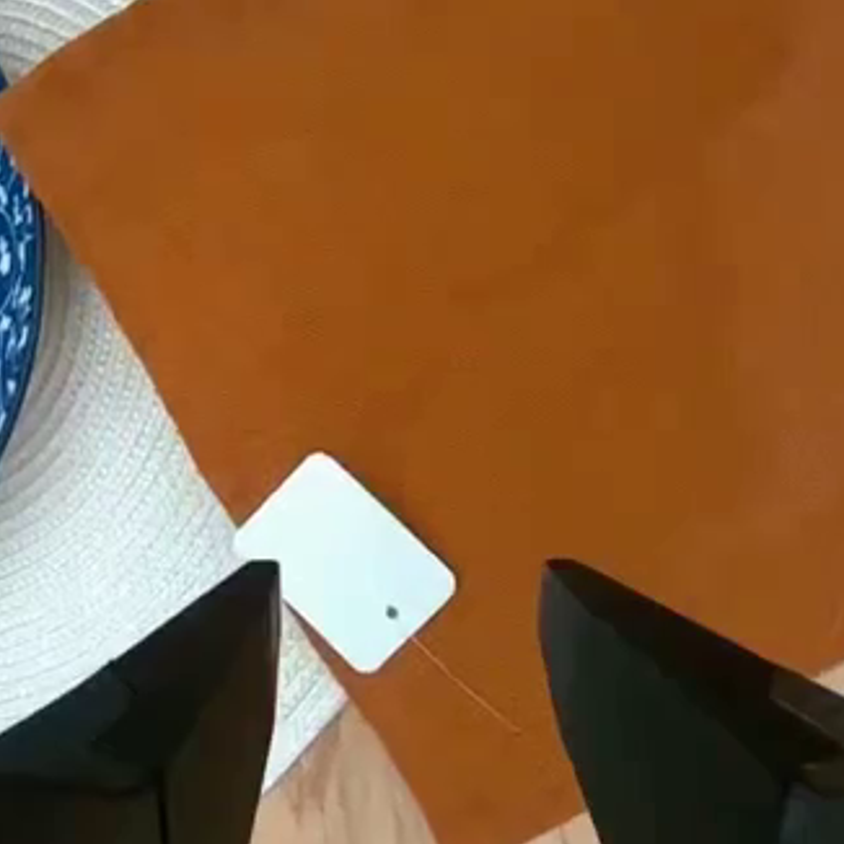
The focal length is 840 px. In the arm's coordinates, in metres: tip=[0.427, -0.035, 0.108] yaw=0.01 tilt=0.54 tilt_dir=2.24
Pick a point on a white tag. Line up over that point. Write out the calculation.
White tag: pixel (350, 596)
Going straight down, the gripper lands at: (517, 542)
Error right in the image ≈ -0.042 m
Error up in the image ≈ -0.015 m
Image right, in the arm's axes = (cos(yaw), sin(yaw)) = (cos(0.01), sin(0.01)) = (1.000, 0.010)
Image up, in the arm's axes = (-sin(yaw), cos(yaw)) = (-0.010, 1.000)
Move = error right × image right + error up × image up = -0.042 × (1.000, 0.010) + (-0.015) × (-0.010, 1.000) = (-0.042, -0.015) m
Target = tip + move = (0.427, -0.035) + (-0.042, -0.015) = (0.385, -0.050) m
Distance to move = √((-0.042)² + (-0.015)²) = 0.045 m
Already lined up (within 0.02 m)? 0.045 ≥ 0.02, so no
